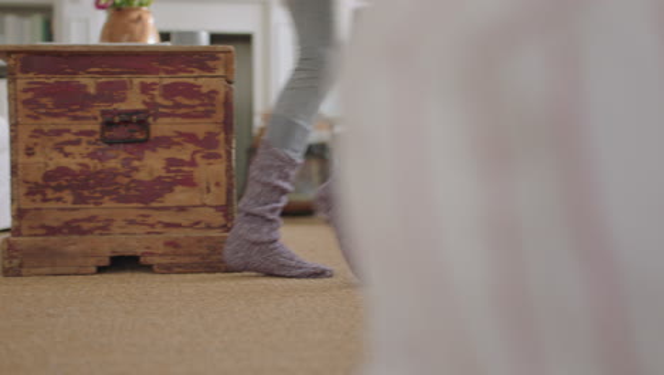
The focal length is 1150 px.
[request] The plant pot is how far from the camera? Tell me briefly.
[reply] Its depth is about 2.88 metres.
[request] Can you tell if the knitted sock near (267,220) is more than 5 metres away from the camera? (yes/no)
[reply] No.
[request] How much deeper does the chest metal handle near (125,127) sit in the image than the point at (644,51)? Tell me briefly.
[reply] 1.24 metres, approximately.
[request] Please verify whether the lens is less than 1 metre from the point at (37,97). (yes/no)
[reply] No.
